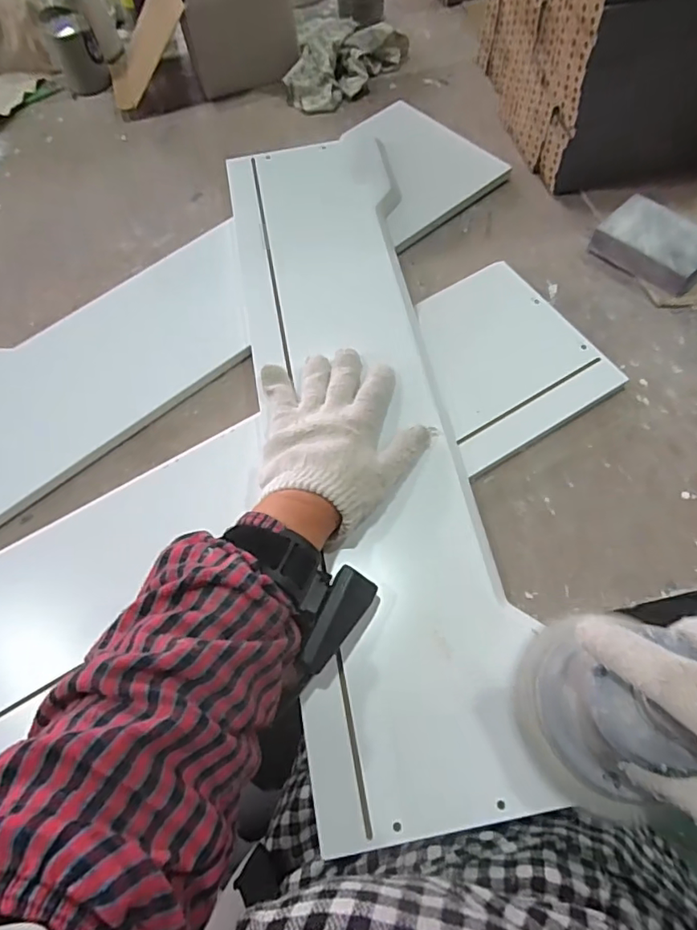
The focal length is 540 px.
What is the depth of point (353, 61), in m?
0.668
